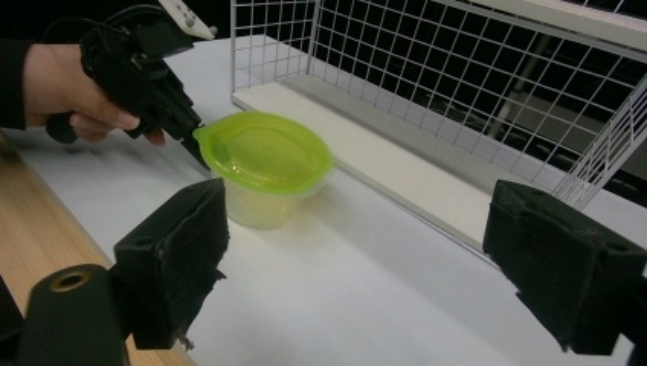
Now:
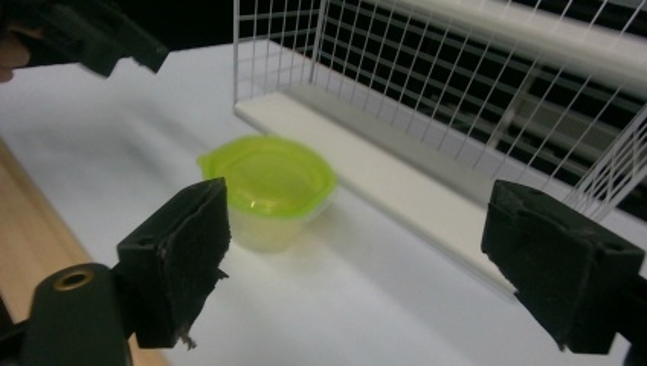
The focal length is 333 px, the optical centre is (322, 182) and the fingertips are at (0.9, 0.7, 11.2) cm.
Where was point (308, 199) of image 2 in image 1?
[305, 178]
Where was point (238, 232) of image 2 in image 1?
[235, 209]
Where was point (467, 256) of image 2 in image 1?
[464, 234]
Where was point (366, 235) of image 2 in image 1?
[364, 214]
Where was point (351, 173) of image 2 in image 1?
[348, 156]
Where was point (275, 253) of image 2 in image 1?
[271, 229]
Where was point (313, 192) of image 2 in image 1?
[310, 172]
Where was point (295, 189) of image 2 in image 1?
[291, 168]
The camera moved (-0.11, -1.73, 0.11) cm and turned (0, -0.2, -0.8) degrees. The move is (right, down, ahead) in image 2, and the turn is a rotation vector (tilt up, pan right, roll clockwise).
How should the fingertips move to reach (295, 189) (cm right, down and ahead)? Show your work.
Same point in image 1: (291, 168)
Lens distortion: small
With the camera's turn undone = (291, 168) rotated by (0, 0.2, 0.8) degrees = (292, 168)
Disparity in y = 168 - 189 = -21 px
Pixels from centre = 168 - 182 = -14 px
Depth = (focal length * move down - pixels from centre * move ahead) / disparity = (333 * (-1.73) - (-14) * 0.11) / (-21) = (-576.09 - (-1.54)) / (-21) = -574.55 / (-21) = 27.4 cm
Right of the camera = (x - centre x) * depth / focal length = (295 - 322) * 27.4 / 333 = -2.2 cm
Down from the camera = (y - centre y) * depth / focal length = (189 - 182) * 27.4 / 333 = 0.6 cm
From the fingertips = (right, down, depth) - fingertips = (-2.2, 0.6, 27.4) - (0.9, 0.7, 11.2) = (-3.1, -0.1, 16.2) cm
Is that point where the fingertips would close? no
